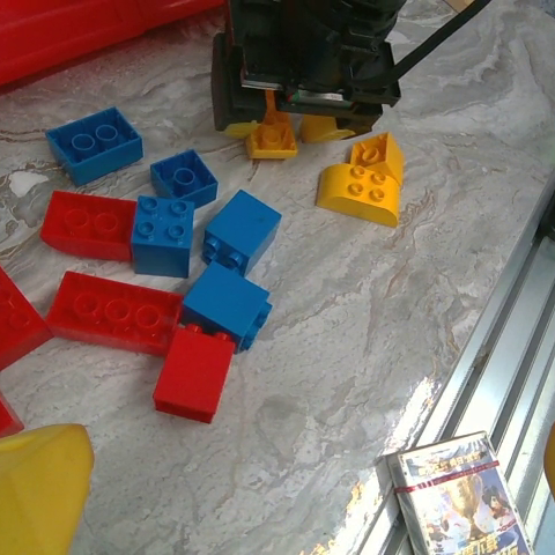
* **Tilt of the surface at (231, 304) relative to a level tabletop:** 1 degree
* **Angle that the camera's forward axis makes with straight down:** 29 degrees
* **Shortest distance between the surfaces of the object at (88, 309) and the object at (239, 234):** 1.3 inches
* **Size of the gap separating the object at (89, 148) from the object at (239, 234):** 2.9 inches
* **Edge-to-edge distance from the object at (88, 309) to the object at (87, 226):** 0.8 inches
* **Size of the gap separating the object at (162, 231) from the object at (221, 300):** 0.5 inches
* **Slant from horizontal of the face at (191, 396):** 2 degrees
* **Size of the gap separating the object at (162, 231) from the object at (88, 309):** 0.6 inches
